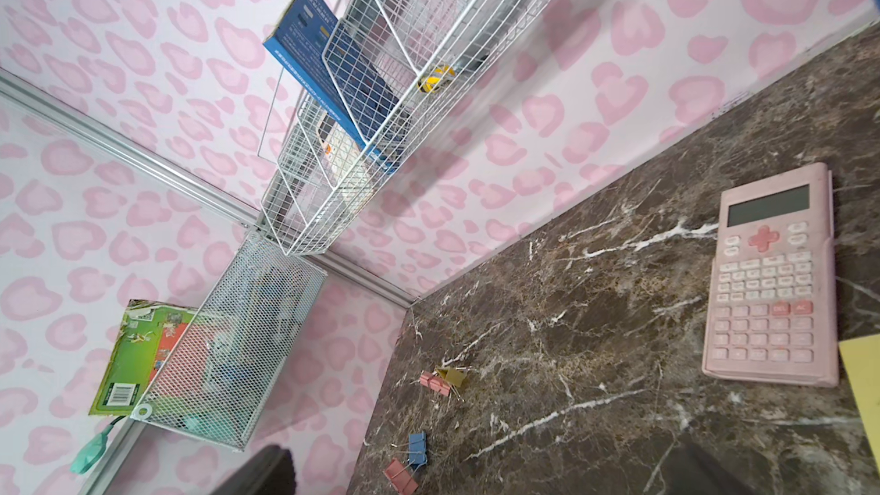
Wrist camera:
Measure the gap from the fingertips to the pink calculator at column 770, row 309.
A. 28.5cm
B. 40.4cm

A

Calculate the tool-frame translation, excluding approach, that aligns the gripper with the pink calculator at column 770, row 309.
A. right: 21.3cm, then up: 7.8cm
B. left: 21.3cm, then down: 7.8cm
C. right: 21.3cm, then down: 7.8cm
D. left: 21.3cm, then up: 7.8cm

C

